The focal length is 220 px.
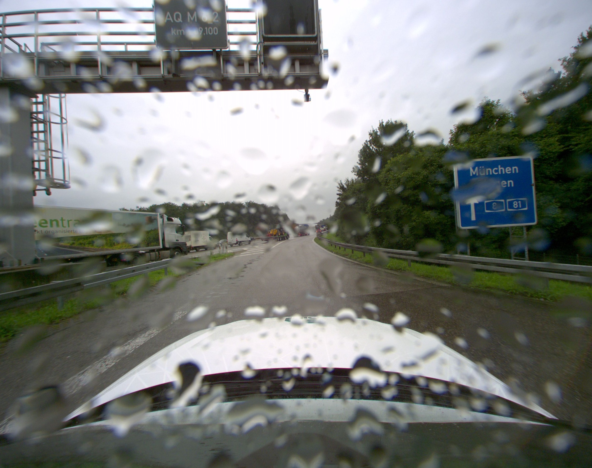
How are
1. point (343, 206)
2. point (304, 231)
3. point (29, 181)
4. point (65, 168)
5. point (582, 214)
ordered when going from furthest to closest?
1. point (304, 231)
2. point (343, 206)
3. point (582, 214)
4. point (65, 168)
5. point (29, 181)

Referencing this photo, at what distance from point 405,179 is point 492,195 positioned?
530cm

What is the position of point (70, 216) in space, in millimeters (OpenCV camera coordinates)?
(-12975, -896, 12528)

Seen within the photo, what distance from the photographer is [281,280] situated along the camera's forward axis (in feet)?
24.2

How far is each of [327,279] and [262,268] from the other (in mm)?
3914

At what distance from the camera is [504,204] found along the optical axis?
7.30m

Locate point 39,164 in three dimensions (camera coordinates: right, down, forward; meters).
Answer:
(-7.85, -2.02, 6.66)

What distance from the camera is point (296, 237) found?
57.2 m

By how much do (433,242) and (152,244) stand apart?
19.4 m

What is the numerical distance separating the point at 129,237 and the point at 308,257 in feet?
41.4

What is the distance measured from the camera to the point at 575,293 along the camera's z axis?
14.9ft

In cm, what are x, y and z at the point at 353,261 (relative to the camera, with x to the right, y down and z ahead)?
(270, 146, 1116)

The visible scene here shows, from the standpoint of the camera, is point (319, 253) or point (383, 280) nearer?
point (383, 280)

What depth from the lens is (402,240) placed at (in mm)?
13956

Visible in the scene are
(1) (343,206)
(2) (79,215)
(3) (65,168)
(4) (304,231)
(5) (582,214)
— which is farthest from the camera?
(4) (304,231)

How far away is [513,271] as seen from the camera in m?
4.92

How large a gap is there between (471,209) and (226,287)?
27.1 ft

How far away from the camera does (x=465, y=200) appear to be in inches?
289

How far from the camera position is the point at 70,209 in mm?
12506

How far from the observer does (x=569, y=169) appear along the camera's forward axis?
631 inches

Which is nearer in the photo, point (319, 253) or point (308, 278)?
point (308, 278)

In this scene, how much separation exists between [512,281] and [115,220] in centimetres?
1994
